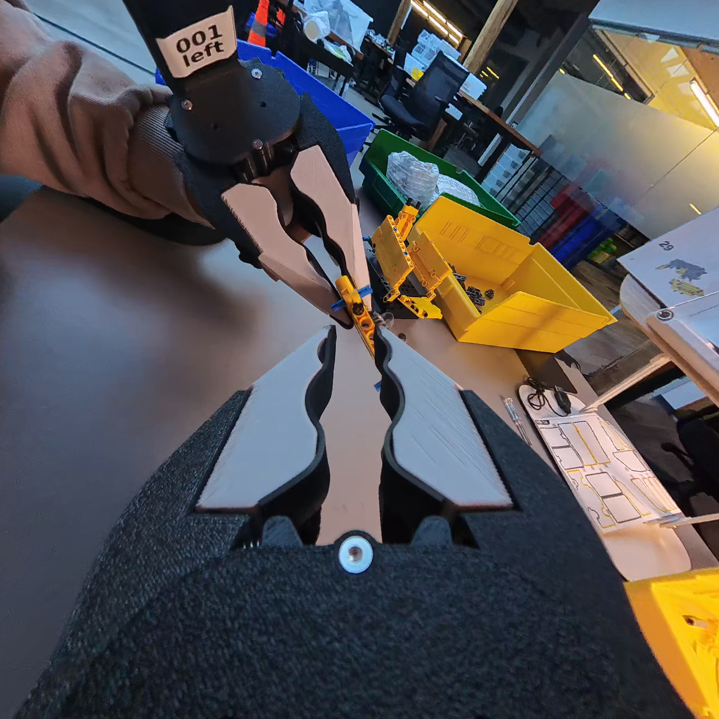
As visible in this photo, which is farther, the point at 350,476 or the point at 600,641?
the point at 350,476

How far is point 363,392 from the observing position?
277mm

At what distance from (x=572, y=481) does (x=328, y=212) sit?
36.8 centimetres

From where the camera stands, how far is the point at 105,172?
9.18 inches

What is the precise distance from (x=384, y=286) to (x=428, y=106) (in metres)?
3.739

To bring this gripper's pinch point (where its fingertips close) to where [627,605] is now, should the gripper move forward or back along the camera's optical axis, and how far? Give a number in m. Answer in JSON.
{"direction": "back", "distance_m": 0.104}

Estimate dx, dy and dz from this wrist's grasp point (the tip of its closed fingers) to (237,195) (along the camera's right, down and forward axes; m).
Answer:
(-0.069, -0.078, 0.017)

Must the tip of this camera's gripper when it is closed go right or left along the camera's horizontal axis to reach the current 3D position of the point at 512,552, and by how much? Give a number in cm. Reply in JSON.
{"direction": "right", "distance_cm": 2.8}

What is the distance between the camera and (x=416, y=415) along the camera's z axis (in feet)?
0.281

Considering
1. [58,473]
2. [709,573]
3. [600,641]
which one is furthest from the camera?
[709,573]

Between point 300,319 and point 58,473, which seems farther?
point 300,319

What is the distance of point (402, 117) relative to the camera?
117.26 inches

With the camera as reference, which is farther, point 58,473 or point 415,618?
point 58,473

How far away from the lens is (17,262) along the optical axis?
0.202m

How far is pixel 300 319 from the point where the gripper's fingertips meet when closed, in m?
0.158

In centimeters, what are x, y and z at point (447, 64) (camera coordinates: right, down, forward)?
(89.1, -298.5, 304.9)

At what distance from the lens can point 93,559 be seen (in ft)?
0.448

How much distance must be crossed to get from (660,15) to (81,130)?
6.199 metres

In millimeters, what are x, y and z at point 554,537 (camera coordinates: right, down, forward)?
(37, 34, 58)

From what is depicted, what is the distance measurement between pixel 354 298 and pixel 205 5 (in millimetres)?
143

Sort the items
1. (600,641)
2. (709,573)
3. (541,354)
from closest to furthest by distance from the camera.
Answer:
(600,641), (709,573), (541,354)

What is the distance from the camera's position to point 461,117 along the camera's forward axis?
10.974ft

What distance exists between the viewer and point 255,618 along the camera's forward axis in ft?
0.145

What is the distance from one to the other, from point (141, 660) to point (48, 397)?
18.9cm

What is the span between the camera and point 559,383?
0.485m

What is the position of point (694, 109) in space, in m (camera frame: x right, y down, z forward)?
(3.512, -2.620, 3.167)

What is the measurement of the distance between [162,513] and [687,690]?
1.069 ft
